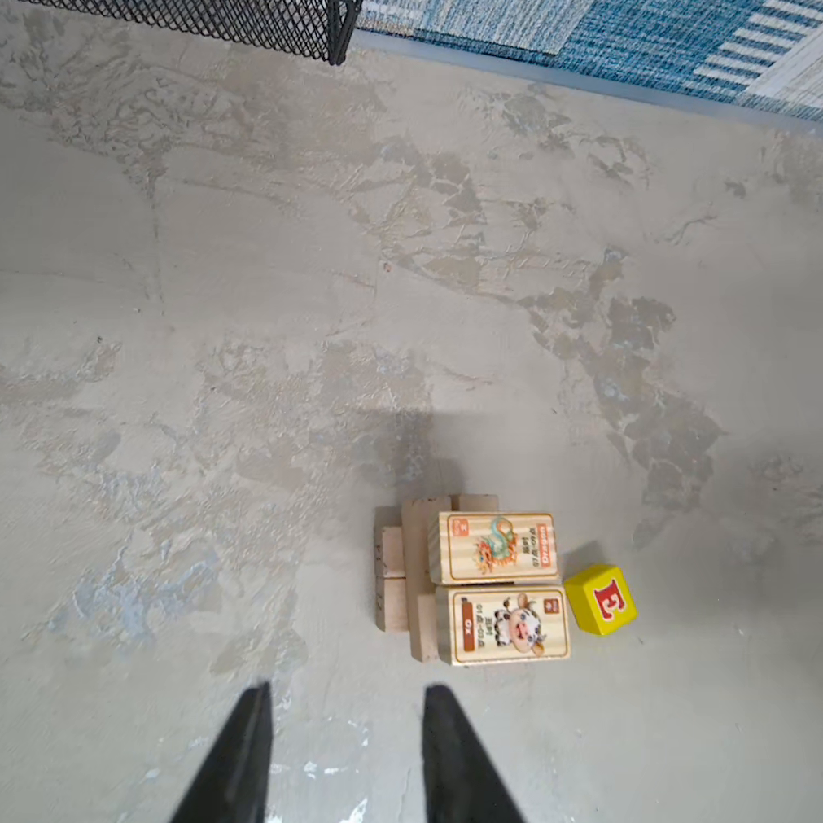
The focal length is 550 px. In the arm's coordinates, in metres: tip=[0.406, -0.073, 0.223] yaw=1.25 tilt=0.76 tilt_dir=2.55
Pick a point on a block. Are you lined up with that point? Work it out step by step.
Block: at (600, 589)
Going straight down, the gripper lands at: (244, 561)
Offset right in the picture ≈ 0.204 m
Offset up in the picture ≈ -0.019 m
Picture right, in the arm's axes = (cos(yaw), sin(yaw)) = (cos(1.25), sin(1.25)) = (0.315, 0.949)
Picture up, in the arm's axes = (-sin(yaw), cos(yaw)) = (-0.949, 0.315)
Move = offset right × picture right + offset up × picture up = 0.204 × (0.315, 0.949) + (-0.019) × (-0.949, 0.315) = (0.082, 0.188) m
Target = tip + move = (0.406, -0.073) + (0.082, 0.188) = (0.488, 0.115) m
Distance to move = √(0.082² + 0.188²) = 0.205 m
Lined up (within 0.02 m)? 0.205 ≥ 0.02, so no
